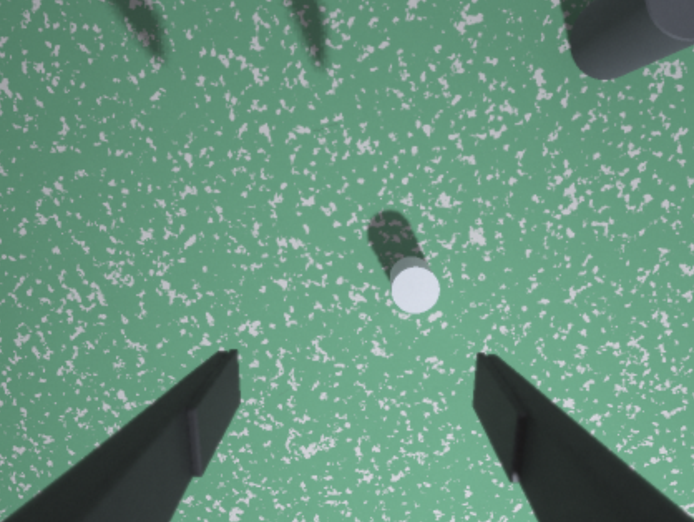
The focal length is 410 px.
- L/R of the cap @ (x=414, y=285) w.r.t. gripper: right
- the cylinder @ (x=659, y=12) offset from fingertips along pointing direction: 6.6 cm
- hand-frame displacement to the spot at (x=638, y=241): right 16.0 cm, up 2.1 cm, forward 12.5 cm
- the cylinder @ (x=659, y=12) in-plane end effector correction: right 11.3 cm, up 11.7 cm
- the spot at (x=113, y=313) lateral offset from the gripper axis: left 15.5 cm
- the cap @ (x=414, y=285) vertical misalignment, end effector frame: up 0.2 cm
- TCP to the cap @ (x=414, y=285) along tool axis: 9.9 cm
